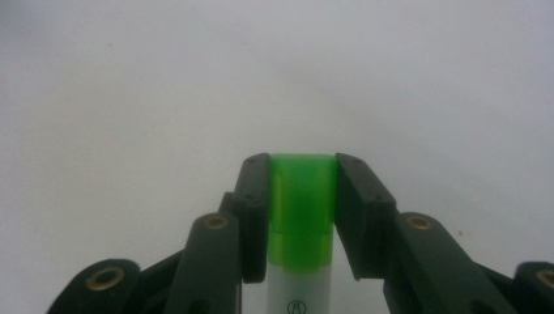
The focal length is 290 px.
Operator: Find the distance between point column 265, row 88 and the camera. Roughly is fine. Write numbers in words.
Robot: Two hundred twenty-four millimetres.
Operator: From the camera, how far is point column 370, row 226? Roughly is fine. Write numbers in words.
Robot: Seventy-three millimetres.
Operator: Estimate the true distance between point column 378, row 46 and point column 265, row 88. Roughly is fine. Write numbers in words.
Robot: Ninety-nine millimetres.
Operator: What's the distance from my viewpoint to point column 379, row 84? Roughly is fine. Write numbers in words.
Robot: Two hundred twenty-one millimetres.
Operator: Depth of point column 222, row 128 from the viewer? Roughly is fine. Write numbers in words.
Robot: Two hundred fourteen millimetres.
